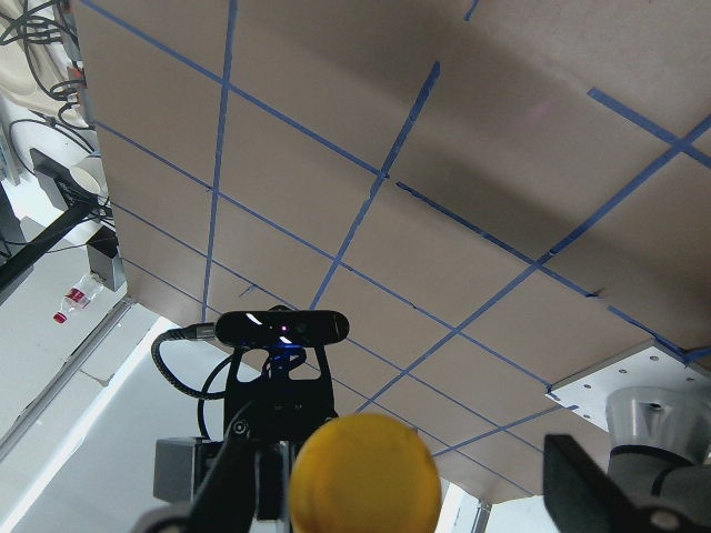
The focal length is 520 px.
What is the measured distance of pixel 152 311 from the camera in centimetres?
148.2

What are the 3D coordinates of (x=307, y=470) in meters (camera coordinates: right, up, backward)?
(-0.013, -0.052, -0.131)

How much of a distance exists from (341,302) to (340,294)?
0.03 meters

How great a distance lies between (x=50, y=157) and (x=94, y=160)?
9.14 inches

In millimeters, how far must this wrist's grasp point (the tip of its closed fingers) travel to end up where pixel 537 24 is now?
438

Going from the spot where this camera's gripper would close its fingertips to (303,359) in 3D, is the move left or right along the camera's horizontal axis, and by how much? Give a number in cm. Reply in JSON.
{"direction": "left", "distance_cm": 4.7}

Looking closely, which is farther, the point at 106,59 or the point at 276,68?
the point at 106,59

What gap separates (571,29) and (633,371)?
0.52 metres

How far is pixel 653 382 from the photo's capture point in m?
0.76

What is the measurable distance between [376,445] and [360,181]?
0.61m

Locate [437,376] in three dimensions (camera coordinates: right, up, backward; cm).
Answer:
(16.2, -22.5, -105.5)

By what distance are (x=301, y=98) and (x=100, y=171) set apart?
0.62m

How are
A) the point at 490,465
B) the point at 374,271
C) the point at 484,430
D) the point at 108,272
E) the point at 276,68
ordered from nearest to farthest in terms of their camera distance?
the point at 276,68
the point at 374,271
the point at 484,430
the point at 490,465
the point at 108,272

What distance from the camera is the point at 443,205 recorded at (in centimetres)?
68.3

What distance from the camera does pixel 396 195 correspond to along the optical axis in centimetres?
70.7

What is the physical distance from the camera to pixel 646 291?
647 mm

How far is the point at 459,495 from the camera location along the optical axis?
5.009ft

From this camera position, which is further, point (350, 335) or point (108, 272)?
point (108, 272)

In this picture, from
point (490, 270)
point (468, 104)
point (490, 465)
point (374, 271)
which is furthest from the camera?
point (490, 465)

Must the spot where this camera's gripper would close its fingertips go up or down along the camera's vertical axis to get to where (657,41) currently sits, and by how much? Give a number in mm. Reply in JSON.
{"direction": "up", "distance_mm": 248}

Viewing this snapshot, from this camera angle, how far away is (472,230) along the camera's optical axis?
0.69 m

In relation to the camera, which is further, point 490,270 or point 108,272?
point 108,272

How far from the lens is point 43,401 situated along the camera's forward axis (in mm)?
1297

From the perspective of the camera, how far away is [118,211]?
1099 millimetres

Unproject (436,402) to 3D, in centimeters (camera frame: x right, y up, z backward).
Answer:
(17.4, -30.2, -114.8)

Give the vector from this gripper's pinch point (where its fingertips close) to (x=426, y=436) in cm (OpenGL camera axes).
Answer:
(16.2, -37.6, -115.5)

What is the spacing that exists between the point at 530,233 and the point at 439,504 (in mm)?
571
